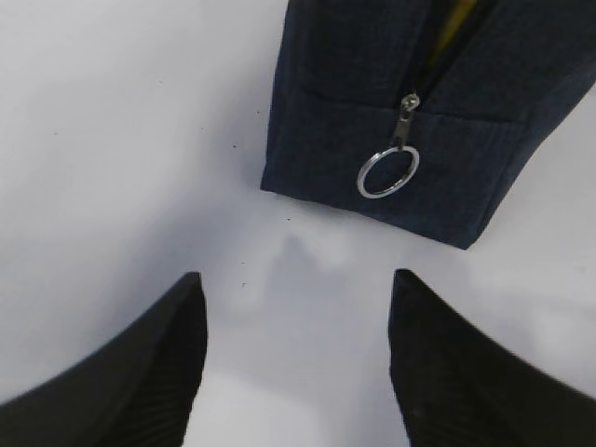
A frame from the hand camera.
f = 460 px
The point at <250, 150> nearer to the lens than the point at <297, 339>?

No.

The point at <44, 67> nearer to the lens than the point at <222, 182>?

No.

The point at <56, 413> nearer to the lens than the point at <71, 237>?

Yes.

What distance separates the point at <256, 172> from the camera? Reply in plain English.

It's about 28.1 cm away.

